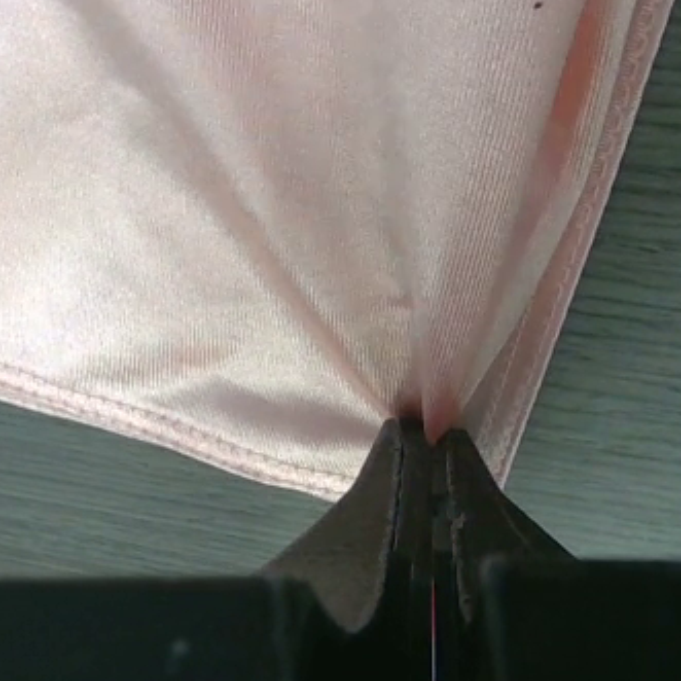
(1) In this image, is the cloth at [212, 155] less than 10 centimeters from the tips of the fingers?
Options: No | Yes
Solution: Yes
